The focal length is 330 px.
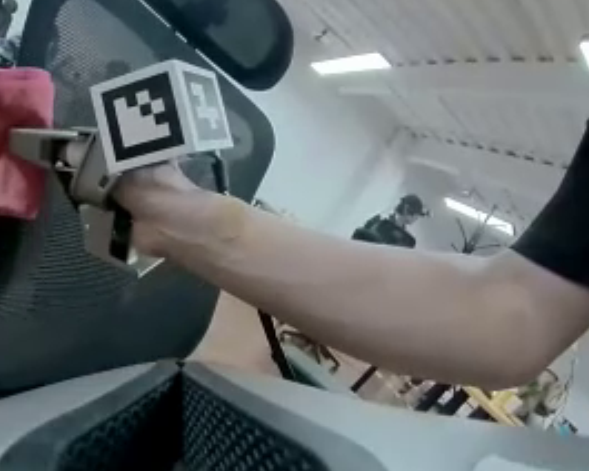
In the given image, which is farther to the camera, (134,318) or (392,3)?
(392,3)

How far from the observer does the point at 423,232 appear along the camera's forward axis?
5042 millimetres

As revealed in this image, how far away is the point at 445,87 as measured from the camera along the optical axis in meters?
2.983

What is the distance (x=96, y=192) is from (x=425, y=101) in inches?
170.22

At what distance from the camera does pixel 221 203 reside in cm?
23.5

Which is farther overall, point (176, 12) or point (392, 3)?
point (392, 3)

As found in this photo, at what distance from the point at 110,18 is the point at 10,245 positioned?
0.906ft

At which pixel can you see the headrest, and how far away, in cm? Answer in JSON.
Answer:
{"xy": [207, 3], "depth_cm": 40.8}

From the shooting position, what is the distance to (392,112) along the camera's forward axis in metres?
4.633

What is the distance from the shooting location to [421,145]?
15.556 feet

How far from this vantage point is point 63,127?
274 millimetres

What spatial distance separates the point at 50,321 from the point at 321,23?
4.109m

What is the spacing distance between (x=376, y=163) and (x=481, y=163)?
132.0 cm

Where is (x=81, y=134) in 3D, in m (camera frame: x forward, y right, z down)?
(0.211, -0.156, -0.078)

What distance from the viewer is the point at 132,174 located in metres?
0.212

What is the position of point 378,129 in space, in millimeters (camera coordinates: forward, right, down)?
(4620, 1178, -1389)

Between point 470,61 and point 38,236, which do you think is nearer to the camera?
point 38,236

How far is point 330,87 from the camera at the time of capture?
13.836 ft
